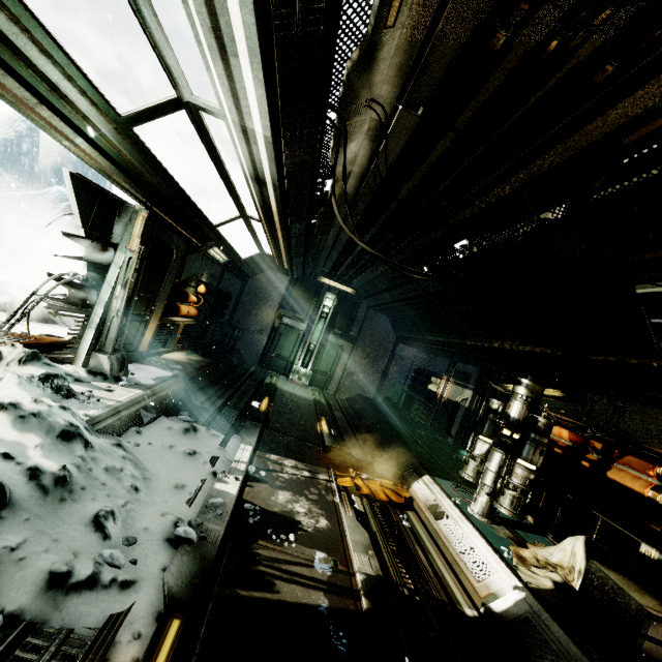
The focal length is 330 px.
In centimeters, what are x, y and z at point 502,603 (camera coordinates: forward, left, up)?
(377, -195, -311)

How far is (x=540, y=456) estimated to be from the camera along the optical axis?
190 inches

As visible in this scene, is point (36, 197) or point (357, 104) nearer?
point (357, 104)

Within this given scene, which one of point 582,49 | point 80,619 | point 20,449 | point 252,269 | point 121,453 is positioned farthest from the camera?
point 252,269

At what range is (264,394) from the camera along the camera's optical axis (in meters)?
9.70

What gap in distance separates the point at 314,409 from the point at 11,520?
8.43 metres

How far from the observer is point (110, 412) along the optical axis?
4238 millimetres

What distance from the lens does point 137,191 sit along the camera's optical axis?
178 inches

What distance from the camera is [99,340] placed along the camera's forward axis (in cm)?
527

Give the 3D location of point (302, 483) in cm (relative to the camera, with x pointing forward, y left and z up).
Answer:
(526, 45, -243)

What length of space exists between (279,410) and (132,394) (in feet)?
14.4

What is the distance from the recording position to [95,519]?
8.88 feet

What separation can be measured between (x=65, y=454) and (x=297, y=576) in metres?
2.49

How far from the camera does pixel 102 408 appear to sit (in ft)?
13.8

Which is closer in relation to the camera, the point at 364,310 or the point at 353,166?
the point at 353,166

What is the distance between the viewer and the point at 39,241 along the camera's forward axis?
15172 mm

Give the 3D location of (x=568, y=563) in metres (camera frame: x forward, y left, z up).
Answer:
(4.46, -3.20, -3.13)

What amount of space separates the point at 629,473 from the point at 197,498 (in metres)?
6.22

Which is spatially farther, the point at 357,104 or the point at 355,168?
the point at 355,168

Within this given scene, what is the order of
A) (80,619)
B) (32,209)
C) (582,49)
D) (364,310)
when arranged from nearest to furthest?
(80,619)
(582,49)
(364,310)
(32,209)

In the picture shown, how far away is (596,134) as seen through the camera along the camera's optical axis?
2.75 metres

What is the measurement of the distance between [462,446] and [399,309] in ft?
15.4

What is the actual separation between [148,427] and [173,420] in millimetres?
678
